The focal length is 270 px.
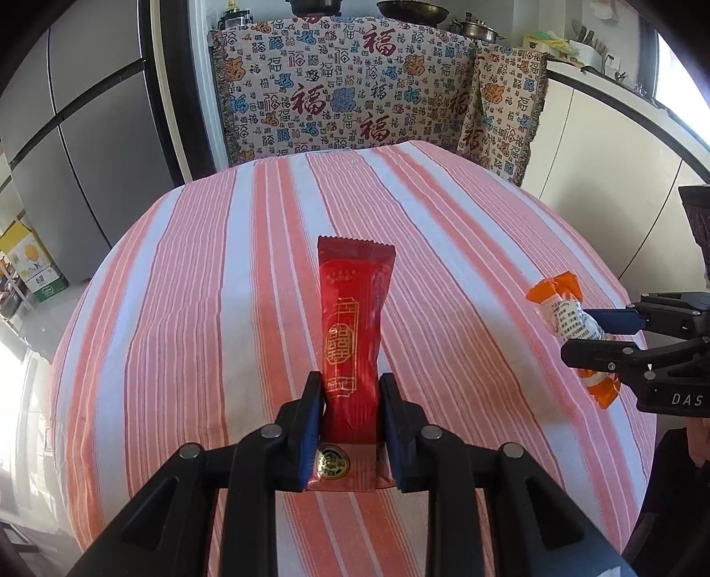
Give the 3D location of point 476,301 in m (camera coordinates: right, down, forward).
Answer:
(0.103, -0.004, 0.204)

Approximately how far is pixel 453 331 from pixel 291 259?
0.478 feet

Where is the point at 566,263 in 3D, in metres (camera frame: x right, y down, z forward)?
(0.249, -0.050, 0.236)

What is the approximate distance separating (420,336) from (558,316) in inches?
4.12

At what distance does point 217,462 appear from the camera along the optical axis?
0.220 feet

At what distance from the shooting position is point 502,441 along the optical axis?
134 mm

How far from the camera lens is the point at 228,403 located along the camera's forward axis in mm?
150

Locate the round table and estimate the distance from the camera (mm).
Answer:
(213, 311), 193 mm

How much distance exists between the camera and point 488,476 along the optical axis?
0.204ft

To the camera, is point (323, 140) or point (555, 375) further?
point (323, 140)

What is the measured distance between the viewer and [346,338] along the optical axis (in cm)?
11.9

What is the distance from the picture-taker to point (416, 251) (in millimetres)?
240

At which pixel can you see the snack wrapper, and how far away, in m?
[355, 311], 0.126 m

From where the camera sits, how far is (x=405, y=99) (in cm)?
77.4

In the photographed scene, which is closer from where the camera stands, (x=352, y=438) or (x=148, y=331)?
(x=352, y=438)

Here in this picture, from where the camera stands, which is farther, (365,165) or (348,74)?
(348,74)

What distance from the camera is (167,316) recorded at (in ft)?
0.615

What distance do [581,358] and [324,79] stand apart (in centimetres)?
97.5

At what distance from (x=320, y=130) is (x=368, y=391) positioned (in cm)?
97.5
